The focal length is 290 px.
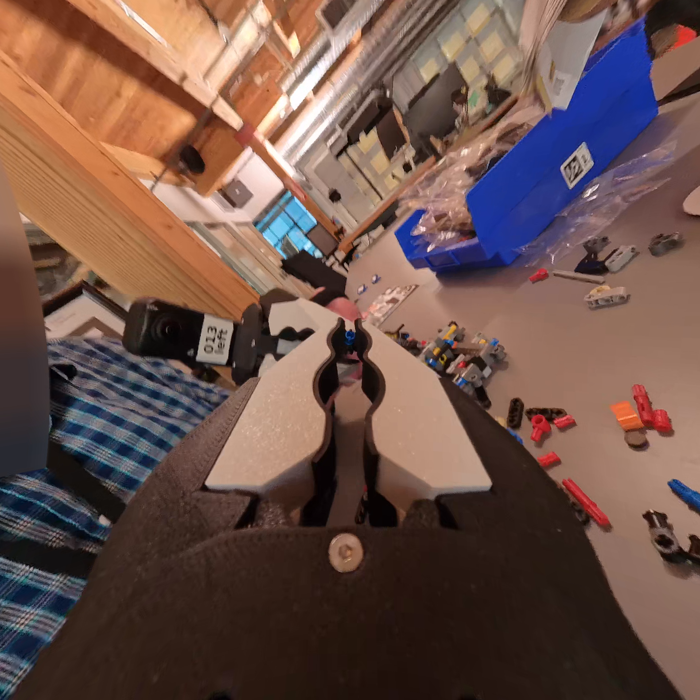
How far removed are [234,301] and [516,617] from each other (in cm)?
75.6

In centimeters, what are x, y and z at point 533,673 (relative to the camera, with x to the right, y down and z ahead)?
(2.4, 4.2, 3.8)

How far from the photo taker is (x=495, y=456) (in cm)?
7.0

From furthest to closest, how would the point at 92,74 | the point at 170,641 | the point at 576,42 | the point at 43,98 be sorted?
the point at 92,74 → the point at 43,98 → the point at 576,42 → the point at 170,641

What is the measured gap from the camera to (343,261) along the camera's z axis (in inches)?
83.28

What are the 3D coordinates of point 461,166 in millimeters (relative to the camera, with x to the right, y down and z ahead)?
(140, -231, 370)

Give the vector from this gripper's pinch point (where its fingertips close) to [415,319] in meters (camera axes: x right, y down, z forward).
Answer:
(0.099, -0.031, 0.294)

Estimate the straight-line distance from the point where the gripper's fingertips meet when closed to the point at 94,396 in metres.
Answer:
0.289

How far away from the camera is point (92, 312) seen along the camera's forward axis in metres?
0.619

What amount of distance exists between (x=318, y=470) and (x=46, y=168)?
2.878 feet

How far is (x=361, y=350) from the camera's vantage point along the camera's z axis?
0.127 meters

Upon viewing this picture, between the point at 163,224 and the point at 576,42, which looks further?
the point at 163,224

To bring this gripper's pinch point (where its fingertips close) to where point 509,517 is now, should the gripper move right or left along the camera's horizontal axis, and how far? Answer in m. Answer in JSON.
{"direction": "right", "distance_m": 0.031}

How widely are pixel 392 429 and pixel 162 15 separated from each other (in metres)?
4.591

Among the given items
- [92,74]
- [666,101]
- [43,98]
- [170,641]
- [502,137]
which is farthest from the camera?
[92,74]

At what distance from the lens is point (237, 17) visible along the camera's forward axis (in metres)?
3.418

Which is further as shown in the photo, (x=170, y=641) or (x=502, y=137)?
(x=502, y=137)

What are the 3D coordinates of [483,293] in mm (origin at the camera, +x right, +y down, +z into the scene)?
(161, -68, 354)

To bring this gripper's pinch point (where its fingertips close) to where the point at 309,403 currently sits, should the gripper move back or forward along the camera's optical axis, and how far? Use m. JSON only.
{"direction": "back", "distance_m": 0.068}

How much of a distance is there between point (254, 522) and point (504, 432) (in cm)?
6.4

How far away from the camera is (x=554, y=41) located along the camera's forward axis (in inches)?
10.39

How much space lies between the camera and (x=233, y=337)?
0.269 metres

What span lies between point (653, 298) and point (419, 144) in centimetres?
588.8

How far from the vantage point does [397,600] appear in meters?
0.044

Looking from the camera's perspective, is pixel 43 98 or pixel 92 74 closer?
pixel 43 98

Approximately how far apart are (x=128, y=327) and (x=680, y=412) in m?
0.328

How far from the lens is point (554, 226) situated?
33.6cm
